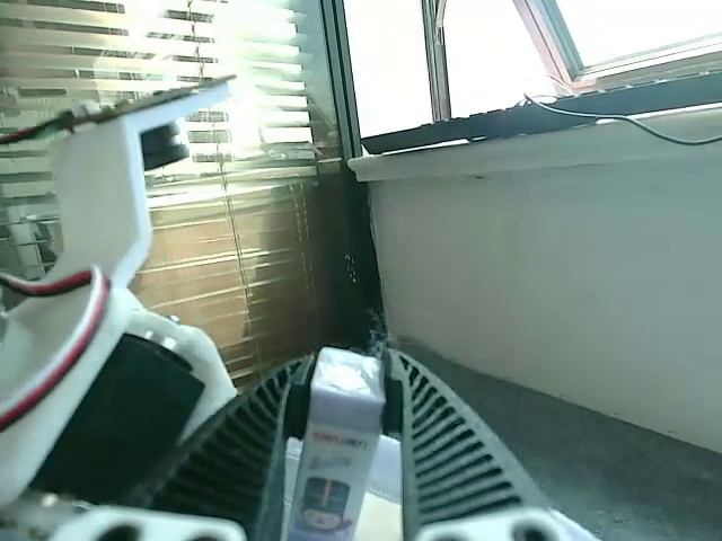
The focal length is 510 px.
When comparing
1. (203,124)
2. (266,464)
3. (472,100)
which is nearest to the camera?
(266,464)

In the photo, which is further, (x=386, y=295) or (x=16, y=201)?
(x=386, y=295)

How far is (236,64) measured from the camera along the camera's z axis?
0.640 metres

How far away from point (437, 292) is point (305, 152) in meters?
0.262

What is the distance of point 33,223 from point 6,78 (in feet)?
0.492

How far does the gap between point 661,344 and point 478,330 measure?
20.9cm

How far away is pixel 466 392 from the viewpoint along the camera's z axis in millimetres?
558

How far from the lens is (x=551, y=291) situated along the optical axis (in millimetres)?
502

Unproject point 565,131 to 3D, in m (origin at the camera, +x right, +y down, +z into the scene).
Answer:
(0.152, -0.111, 0.405)

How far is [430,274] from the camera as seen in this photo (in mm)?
647

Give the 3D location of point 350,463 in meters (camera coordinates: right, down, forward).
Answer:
(-0.006, 0.046, 0.122)

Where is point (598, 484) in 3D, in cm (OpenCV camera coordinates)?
(17.2, 16.3, 39.0)

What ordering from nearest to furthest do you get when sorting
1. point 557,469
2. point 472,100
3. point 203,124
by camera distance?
point 557,469
point 203,124
point 472,100

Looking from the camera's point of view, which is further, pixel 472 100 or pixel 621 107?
pixel 472 100

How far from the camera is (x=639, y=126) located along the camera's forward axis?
0.352 meters

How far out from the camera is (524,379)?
55.7 cm

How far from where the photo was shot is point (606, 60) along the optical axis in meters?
0.859

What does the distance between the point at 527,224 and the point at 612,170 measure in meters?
0.101

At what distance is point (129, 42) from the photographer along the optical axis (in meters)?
0.571

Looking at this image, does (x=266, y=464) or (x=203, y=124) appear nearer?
(x=266, y=464)

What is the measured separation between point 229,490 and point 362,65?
715mm

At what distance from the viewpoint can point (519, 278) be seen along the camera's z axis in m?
0.531

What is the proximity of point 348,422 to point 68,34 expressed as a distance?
1.975ft
